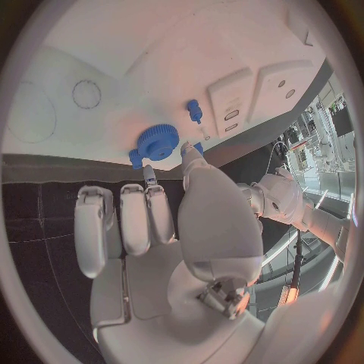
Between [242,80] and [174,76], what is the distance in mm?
75

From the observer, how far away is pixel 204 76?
7.3 cm

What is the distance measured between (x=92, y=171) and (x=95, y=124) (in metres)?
0.11

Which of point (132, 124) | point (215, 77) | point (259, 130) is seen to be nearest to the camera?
point (215, 77)

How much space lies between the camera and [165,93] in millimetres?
81

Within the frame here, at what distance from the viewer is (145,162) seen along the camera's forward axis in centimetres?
20.1

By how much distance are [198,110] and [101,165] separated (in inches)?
6.71

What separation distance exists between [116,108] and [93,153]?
0.07m

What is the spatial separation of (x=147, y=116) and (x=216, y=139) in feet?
0.55

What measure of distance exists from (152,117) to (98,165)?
124 mm

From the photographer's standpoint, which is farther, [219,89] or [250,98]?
[250,98]

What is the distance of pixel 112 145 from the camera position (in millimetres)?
114

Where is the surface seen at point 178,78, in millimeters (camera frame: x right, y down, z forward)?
(0, -71, 70)

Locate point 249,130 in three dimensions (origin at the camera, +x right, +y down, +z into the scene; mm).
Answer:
(182, -106, 212)

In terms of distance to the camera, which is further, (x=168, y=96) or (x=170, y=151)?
(x=170, y=151)

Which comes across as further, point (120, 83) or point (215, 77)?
point (215, 77)

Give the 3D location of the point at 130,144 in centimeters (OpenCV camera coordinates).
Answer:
(-6.8, -4.2, 13.0)

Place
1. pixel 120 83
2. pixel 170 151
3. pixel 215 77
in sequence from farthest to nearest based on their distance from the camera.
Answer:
pixel 170 151 → pixel 215 77 → pixel 120 83

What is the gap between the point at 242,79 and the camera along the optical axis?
75mm

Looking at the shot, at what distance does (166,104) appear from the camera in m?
0.09

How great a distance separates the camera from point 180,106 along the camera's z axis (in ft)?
0.34

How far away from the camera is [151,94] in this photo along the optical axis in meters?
0.08

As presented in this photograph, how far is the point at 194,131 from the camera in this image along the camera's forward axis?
160 millimetres
